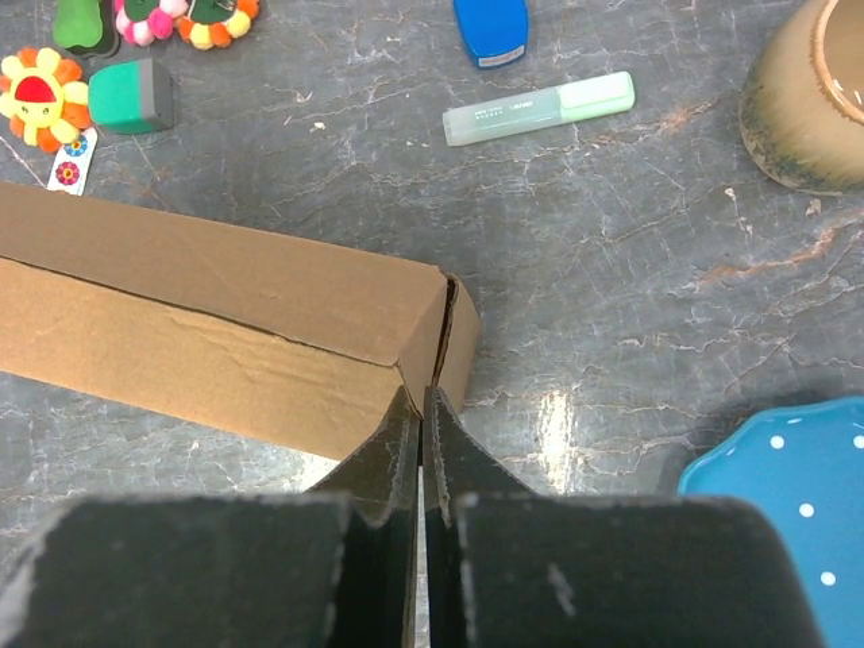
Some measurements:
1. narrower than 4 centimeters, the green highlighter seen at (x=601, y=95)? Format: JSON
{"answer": true}
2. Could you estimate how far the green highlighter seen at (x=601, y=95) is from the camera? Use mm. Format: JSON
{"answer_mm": 317}
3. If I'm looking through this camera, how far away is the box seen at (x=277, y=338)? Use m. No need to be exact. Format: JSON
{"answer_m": 0.15}
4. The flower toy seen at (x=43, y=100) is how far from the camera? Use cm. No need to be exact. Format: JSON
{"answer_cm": 37}
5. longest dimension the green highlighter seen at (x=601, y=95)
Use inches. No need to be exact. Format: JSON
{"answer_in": 5}
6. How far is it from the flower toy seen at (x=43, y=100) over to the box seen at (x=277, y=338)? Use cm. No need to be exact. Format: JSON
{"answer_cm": 35}
